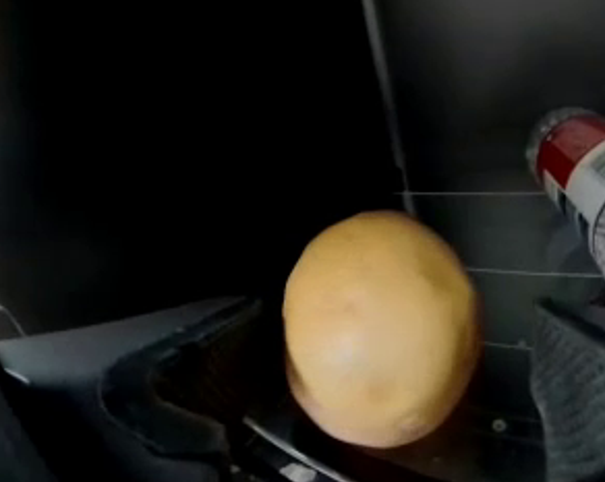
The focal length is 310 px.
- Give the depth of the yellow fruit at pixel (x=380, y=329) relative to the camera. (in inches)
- 3.0 inches
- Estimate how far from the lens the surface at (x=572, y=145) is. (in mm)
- 127 millimetres
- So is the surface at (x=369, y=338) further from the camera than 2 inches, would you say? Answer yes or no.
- yes
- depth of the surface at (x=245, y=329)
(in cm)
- 8.7 centimetres
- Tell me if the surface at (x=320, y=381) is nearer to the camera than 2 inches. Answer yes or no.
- no
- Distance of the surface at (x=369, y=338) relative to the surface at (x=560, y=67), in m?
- 0.235 metres
